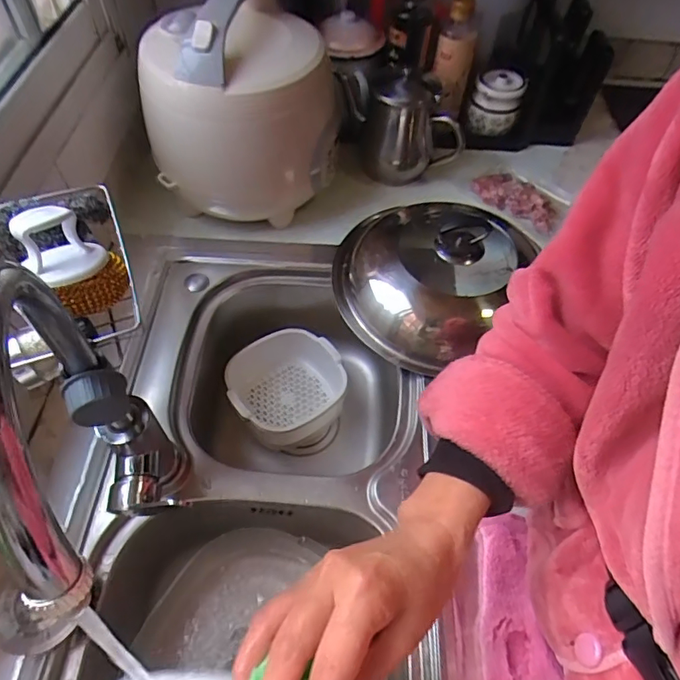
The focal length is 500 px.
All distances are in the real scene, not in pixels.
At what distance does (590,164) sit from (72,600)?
90.7 cm

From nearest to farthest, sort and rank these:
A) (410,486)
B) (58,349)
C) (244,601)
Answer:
(58,349) → (410,486) → (244,601)

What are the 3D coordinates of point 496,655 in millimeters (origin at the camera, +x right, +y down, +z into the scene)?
(137, 275, 423)

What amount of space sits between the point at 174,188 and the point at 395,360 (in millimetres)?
393

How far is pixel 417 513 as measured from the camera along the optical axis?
1.051 feet

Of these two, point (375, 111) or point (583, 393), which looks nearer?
point (583, 393)

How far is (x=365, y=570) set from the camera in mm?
257

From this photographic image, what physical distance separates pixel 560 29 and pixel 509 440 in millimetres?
789

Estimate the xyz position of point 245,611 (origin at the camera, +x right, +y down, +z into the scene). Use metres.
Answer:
(-0.112, 0.322, 0.576)

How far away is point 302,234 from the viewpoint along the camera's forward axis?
0.728 metres

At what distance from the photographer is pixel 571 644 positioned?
33.8cm

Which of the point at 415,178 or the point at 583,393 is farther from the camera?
the point at 415,178

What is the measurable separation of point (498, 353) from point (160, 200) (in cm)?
56.1

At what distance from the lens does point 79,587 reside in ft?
0.662

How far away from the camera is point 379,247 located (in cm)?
69.4

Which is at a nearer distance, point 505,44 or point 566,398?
point 566,398

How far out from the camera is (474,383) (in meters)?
0.348

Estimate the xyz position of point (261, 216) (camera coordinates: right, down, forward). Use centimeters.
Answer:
(-11.0, -17.3, 71.2)

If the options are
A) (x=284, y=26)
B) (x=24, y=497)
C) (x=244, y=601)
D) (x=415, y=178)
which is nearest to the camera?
(x=24, y=497)

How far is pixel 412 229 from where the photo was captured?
2.336 feet

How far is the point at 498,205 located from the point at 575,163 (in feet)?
0.567

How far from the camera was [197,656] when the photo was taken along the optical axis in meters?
0.540

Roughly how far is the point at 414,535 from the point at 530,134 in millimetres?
770
